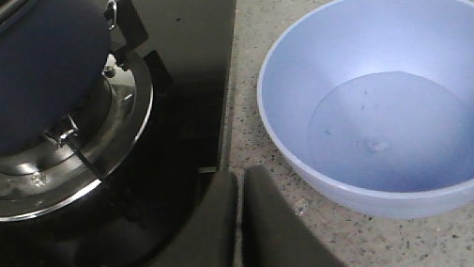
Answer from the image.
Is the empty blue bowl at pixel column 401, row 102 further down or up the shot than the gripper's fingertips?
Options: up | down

up

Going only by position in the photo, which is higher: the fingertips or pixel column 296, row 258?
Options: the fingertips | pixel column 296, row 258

the fingertips

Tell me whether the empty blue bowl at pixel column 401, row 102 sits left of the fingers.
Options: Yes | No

No

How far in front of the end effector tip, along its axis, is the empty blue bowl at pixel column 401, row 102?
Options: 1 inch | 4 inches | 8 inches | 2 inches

8 inches

